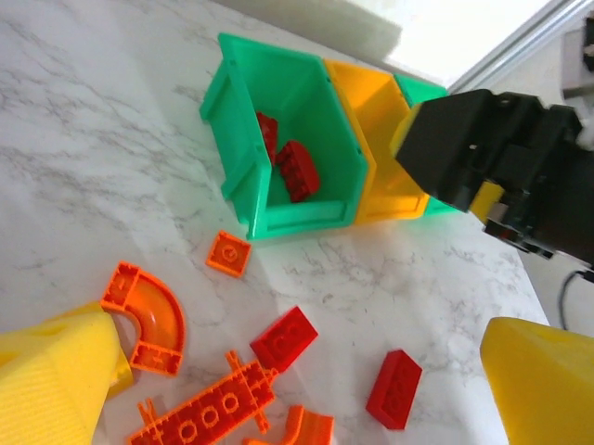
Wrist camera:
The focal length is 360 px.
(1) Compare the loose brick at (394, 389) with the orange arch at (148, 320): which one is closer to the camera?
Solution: The orange arch.
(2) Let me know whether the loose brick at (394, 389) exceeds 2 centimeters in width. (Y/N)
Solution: Y.
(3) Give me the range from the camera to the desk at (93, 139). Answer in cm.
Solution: 30.0 centimeters.
